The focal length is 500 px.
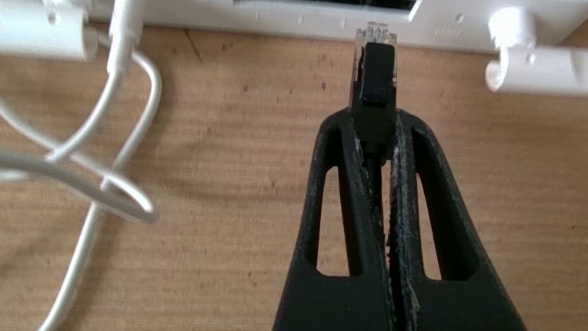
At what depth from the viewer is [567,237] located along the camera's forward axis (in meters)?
0.15

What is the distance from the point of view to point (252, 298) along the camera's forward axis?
0.453 ft

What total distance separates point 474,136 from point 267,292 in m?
0.08

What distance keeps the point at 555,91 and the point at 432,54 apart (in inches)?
1.66

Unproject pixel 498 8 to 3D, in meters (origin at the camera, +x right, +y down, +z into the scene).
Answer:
(0.061, -0.047, 0.144)

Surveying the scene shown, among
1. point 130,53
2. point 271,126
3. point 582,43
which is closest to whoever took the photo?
point 130,53

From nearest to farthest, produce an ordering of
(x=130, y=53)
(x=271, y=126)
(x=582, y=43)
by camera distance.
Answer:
(x=130, y=53) < (x=271, y=126) < (x=582, y=43)

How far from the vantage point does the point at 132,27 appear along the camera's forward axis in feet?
0.44

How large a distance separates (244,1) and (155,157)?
0.172ft

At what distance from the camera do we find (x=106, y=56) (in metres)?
0.16

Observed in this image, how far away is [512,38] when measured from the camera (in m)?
0.14

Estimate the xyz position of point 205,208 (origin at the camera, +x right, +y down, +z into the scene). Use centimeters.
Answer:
(-2.5, 1.2, 14.5)

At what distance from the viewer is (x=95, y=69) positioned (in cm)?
15.5

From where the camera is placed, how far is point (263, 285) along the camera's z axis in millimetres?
139

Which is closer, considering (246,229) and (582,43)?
(246,229)

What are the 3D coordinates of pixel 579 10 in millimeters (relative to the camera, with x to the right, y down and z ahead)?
(86, -47, 145)

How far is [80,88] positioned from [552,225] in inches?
5.89

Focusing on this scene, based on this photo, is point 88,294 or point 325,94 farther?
point 325,94

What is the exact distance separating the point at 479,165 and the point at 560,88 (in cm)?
3.3

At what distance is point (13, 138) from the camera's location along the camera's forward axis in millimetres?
146

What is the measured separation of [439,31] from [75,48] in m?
0.11

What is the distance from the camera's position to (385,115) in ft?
0.38

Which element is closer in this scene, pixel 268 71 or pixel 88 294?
pixel 88 294
